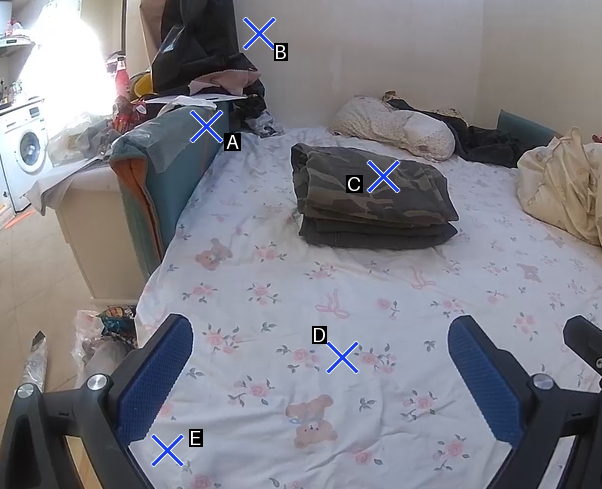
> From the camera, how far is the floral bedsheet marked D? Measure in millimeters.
about 335 mm
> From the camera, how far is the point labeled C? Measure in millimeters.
about 533 mm
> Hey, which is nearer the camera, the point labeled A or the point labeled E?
the point labeled E
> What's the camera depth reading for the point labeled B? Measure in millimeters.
about 1207 mm
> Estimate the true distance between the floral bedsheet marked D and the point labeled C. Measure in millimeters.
about 341 mm
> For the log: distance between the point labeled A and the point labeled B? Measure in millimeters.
about 884 mm
